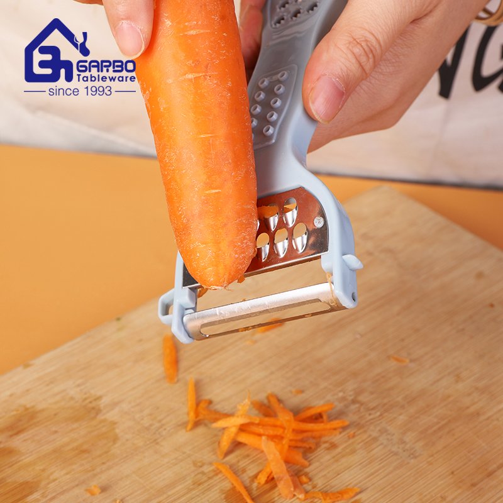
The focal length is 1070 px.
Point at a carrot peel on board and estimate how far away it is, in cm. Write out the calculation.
Location: (232, 429)
Opposite edges: (218, 456), (249, 392)
Span in pixels = √((249 − 218)² + (456 − 392)²) = 71 px
Actual span ≈ 3.0 cm
Depth = focal length × actual span ÷ span in pixels = 1070 × 3.0 ÷ 71 = 45.2 cm
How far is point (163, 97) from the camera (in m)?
0.398
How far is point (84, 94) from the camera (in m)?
0.634
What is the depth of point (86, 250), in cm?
57.5
